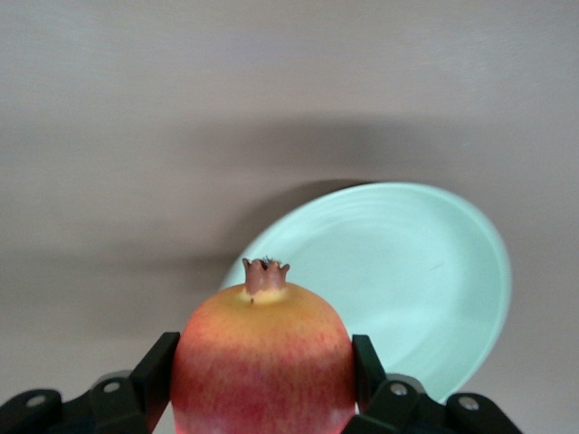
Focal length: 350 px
Operator: So which is further, the spot at pixel (x=460, y=272) or the spot at pixel (x=129, y=185)?
Robot: spot at pixel (x=460, y=272)
Operator: how far away is the spot at pixel (x=276, y=257) from the camera in this shot
Give it in inches. Roughly is fine. Digits only.
Robot: 9
Operator: Guess how far the spot at pixel (x=551, y=129) is from the lens. Give it in inches. Roughly is fine. Digits only.
Robot: 10
Operator: Which is the more faraway one, the spot at pixel (x=97, y=127) or the spot at pixel (x=412, y=136)?
Robot: spot at pixel (x=412, y=136)
Operator: The spot at pixel (x=551, y=129) from the spot at pixel (x=219, y=182), distance in inches? Roughly is fine. Digits only.
Robot: 9
Operator: the depth at the spot at pixel (x=219, y=182) in inches? Roughly is fine. Digits only.
Robot: 9
